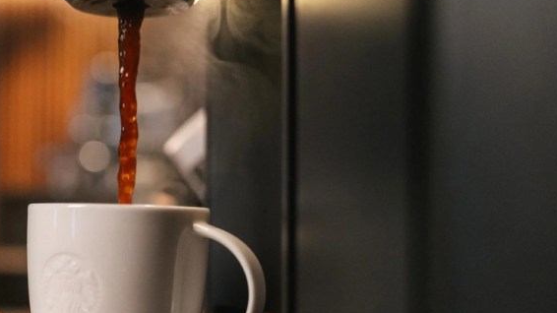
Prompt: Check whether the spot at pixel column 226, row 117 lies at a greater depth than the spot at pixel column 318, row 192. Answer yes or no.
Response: yes

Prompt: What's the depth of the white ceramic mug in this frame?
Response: The depth is 634 millimeters.

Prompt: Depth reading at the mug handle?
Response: Roughly 645 millimeters from the viewpoint.

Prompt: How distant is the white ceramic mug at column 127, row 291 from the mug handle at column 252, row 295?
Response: They're about 63 millimeters apart.

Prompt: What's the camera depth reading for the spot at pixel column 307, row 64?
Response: About 618 millimeters.

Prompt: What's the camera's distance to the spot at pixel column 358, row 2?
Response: 604 millimeters from the camera.

